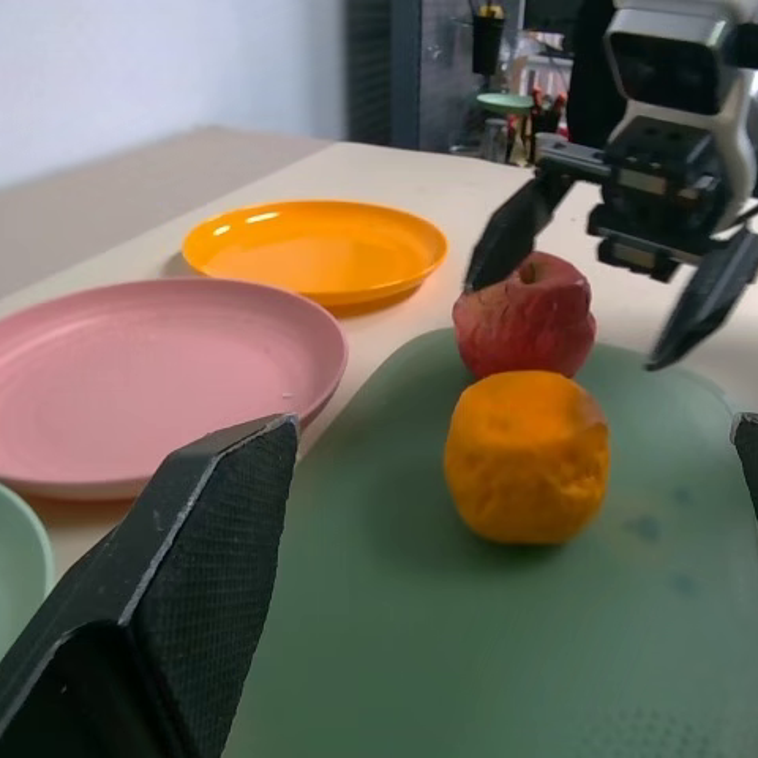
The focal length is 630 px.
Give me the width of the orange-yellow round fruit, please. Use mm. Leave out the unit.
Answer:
62
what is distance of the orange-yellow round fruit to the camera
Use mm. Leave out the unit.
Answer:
221
